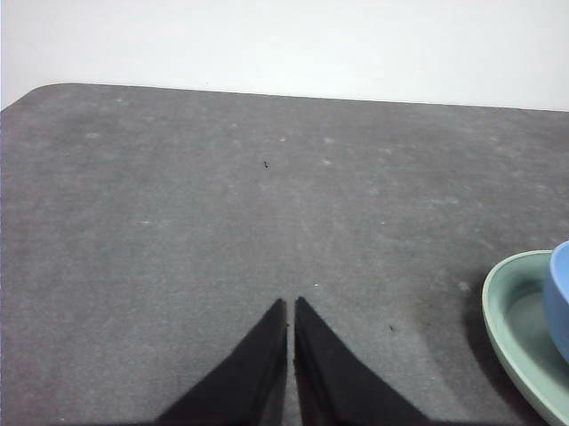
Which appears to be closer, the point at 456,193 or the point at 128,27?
the point at 456,193

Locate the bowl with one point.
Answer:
[560, 297]

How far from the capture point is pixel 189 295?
28.9 centimetres

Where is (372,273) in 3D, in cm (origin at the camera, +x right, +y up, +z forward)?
(6.6, -4.9, 32.8)

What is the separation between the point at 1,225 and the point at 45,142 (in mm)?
177

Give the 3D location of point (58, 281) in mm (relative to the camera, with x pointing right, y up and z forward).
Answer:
(-166, -49, 289)

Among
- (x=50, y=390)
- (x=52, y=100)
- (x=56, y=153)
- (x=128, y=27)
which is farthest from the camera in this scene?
(x=128, y=27)

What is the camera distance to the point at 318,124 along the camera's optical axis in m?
0.61

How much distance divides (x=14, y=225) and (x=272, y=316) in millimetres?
322

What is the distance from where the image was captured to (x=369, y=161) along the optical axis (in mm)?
518

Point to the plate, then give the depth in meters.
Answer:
(507, 311), 0.298 meters

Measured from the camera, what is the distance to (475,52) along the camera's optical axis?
2.380 ft

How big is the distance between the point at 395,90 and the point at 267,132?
0.31m

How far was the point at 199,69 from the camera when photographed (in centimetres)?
68.8

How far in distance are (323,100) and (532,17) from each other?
1.275 feet

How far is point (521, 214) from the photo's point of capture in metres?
0.44

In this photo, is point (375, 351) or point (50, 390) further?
point (375, 351)

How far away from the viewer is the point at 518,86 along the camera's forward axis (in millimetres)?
772

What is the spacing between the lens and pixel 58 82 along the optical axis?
671 mm
